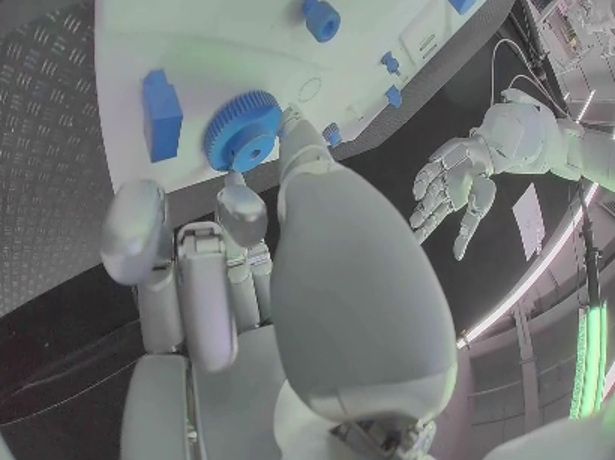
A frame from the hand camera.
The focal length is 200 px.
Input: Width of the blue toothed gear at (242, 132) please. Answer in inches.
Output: 2.2 in.
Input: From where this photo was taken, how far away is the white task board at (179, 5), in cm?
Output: 4.9 cm.
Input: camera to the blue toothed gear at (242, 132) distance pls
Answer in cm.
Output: 12.5 cm.
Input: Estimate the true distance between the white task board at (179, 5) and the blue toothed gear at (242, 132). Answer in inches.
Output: 3.1 in.
